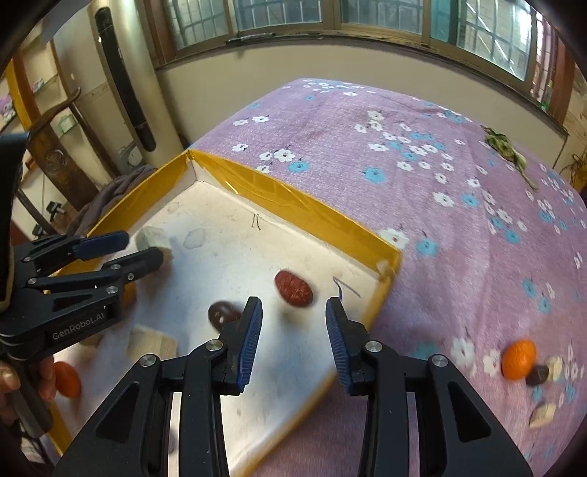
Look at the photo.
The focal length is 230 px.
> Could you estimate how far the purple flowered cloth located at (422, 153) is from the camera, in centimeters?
The depth is 24.9 cm.
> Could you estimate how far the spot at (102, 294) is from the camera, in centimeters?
The depth is 8.1 cm.
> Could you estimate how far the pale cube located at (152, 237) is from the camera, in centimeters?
The depth is 16.0 cm.
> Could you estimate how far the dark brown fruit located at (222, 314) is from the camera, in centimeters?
The depth is 13.1 cm.
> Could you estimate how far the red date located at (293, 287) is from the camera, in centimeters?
The depth is 14.9 cm.
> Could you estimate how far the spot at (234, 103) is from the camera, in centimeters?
The depth is 125.5 cm.
